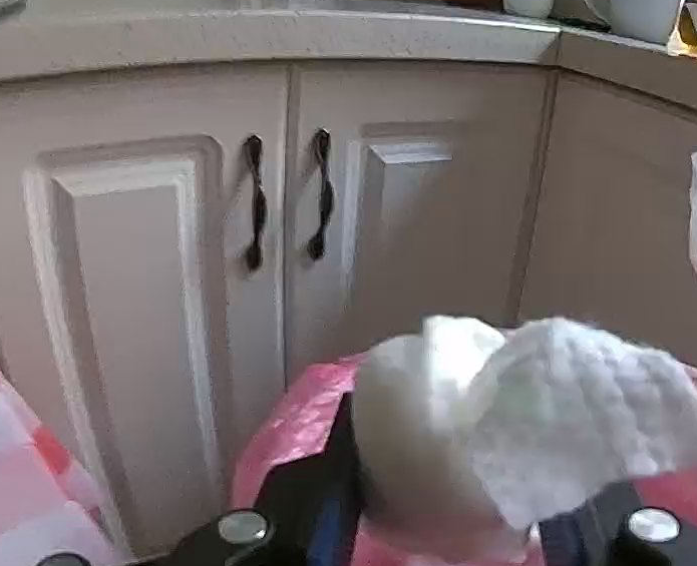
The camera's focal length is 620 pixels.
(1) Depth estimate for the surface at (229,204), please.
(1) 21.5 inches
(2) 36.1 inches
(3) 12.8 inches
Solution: 1
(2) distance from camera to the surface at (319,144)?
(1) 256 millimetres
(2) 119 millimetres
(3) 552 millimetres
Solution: 3
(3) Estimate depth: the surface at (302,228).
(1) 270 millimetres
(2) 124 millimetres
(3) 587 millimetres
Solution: 3
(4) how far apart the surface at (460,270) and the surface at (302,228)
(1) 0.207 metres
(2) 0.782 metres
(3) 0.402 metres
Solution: 1
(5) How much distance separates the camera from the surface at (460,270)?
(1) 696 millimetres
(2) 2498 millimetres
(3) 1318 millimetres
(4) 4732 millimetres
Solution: 1
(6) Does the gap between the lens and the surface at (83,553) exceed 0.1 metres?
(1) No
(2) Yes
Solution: 2
